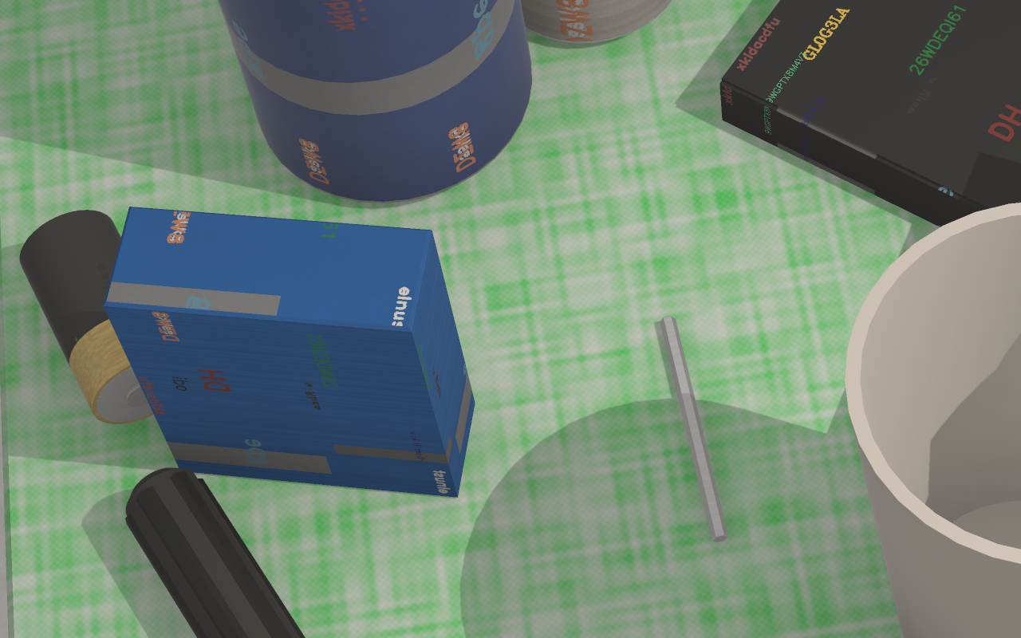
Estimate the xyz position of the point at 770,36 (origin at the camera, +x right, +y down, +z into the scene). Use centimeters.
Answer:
(6.7, -7.3, 69.7)

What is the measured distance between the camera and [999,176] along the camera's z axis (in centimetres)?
66.8

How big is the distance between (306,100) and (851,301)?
144 millimetres

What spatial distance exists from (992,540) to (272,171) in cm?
21.4

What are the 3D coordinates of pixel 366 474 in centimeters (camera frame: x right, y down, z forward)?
(-3.5, 3.8, 65.5)

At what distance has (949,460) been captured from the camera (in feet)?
2.02

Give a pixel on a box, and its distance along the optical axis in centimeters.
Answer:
(294, 348), 60.5 centimeters

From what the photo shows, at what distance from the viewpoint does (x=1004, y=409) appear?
60.8 cm

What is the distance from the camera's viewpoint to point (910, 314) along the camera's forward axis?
562mm

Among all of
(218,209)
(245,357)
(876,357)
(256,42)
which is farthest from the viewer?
(218,209)

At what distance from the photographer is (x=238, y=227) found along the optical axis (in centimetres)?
60.7

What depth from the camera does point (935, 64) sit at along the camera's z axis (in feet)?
2.25

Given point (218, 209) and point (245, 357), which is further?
point (218, 209)

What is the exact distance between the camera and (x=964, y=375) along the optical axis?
0.59 metres

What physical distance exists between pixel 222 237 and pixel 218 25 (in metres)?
0.15

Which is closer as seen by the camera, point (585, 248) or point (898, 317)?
point (898, 317)

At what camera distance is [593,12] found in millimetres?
707

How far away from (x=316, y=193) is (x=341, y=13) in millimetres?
89
